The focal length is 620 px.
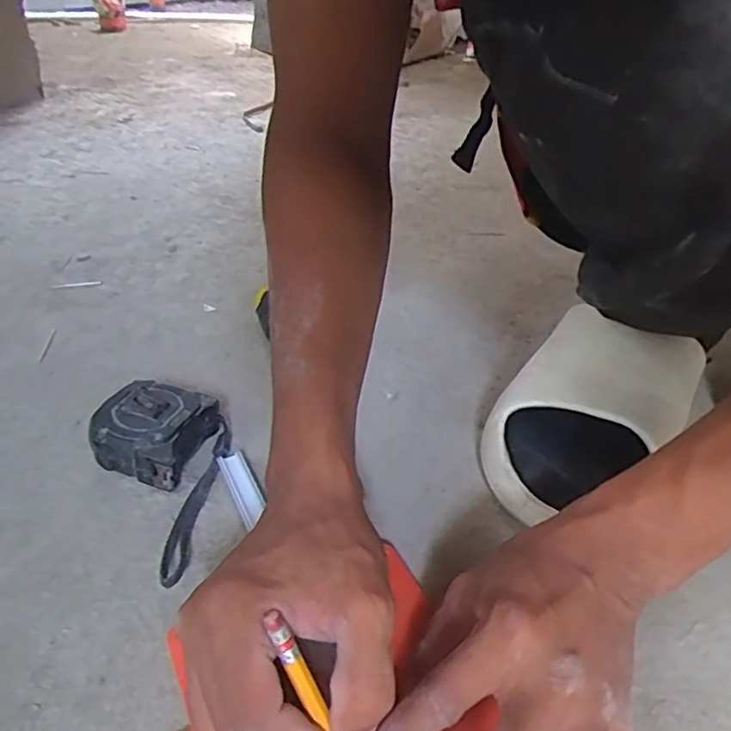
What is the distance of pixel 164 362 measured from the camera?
50.4 centimetres

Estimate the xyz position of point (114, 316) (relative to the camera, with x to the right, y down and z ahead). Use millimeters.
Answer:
(-225, -44, 561)

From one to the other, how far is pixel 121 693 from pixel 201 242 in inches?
19.65

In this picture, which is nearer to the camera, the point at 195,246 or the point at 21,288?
the point at 21,288

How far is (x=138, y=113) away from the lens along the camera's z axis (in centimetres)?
112.8

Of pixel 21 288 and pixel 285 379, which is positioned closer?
pixel 285 379

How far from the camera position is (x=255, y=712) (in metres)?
0.216

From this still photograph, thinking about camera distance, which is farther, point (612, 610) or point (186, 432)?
point (186, 432)

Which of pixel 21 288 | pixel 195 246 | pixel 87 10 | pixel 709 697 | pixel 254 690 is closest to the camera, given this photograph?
pixel 254 690

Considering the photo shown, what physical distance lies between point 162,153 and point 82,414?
59.9cm

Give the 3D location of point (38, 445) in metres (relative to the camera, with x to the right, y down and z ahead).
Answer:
(-0.221, 0.054, 0.420)

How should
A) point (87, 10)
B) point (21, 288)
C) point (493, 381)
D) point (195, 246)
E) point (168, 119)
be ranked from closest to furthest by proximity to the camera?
point (493, 381), point (21, 288), point (195, 246), point (168, 119), point (87, 10)

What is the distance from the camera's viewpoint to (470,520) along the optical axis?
1.233 ft

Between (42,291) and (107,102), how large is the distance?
28.94 inches

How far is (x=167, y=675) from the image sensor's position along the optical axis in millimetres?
293

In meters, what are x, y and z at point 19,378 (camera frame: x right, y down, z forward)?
(-0.270, 0.010, 0.487)

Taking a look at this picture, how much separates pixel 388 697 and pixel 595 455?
0.645 ft

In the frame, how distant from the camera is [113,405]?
395mm

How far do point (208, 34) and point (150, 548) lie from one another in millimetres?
2145

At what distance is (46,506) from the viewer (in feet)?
1.246

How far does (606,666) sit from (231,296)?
45.0 cm

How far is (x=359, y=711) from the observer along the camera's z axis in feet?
0.746

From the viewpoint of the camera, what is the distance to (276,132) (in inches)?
15.04
